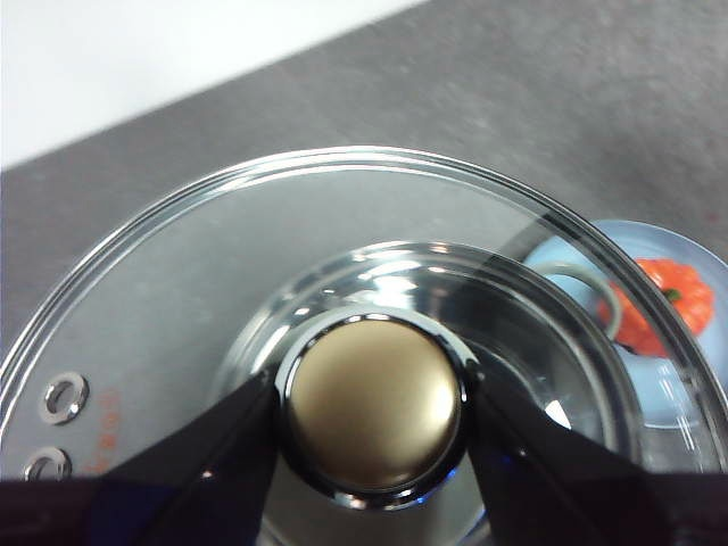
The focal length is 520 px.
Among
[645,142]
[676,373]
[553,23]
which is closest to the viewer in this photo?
[676,373]

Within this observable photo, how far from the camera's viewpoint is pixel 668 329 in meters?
0.161

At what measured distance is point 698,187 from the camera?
1.837 ft

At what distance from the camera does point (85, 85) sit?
0.633 meters

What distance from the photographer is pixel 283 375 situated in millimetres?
115

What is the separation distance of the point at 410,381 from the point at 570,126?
0.608m

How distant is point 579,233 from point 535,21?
2.375 ft

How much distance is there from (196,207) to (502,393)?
5.35 inches

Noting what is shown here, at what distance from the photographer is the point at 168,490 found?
0.072 m

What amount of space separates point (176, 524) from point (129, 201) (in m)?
0.601

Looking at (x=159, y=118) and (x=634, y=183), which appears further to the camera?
(x=159, y=118)

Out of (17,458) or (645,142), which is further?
(645,142)

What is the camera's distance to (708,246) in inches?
20.24

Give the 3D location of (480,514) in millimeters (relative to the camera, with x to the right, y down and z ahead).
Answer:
(26, 57, 124)

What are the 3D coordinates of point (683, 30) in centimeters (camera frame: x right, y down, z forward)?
(44.1, -34.7, 73.4)

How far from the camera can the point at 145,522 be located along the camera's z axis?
0.065 m

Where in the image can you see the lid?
(206, 286)

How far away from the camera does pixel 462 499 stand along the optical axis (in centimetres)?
12.1
